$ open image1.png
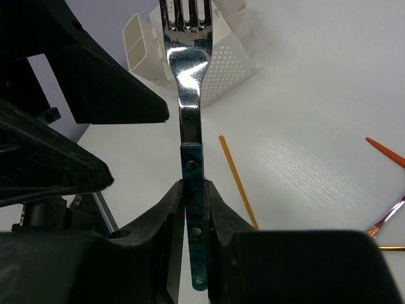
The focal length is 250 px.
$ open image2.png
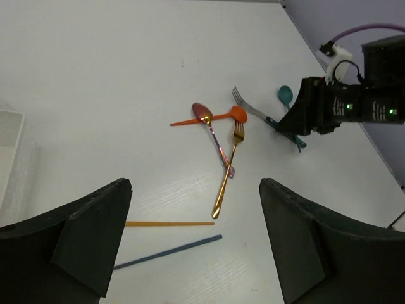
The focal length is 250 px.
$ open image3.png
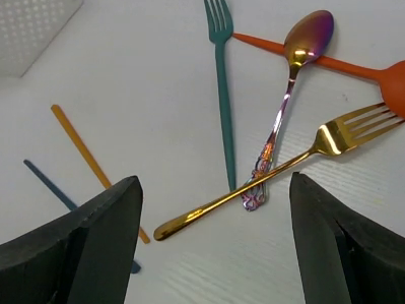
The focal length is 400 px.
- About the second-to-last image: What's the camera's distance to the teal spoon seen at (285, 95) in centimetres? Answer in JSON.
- {"result_cm": 59.3}
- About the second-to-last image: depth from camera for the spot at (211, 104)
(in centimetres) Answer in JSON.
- {"result_cm": 50.5}
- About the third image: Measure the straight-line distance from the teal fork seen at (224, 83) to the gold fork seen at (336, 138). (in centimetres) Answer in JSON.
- {"result_cm": 10.7}
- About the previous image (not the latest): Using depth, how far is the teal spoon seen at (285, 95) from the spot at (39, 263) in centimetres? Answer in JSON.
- {"result_cm": 60.4}
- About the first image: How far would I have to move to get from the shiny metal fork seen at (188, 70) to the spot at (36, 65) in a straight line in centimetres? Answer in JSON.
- {"result_cm": 59.9}
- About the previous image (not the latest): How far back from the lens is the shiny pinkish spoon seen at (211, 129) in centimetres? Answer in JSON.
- {"result_cm": 46.9}
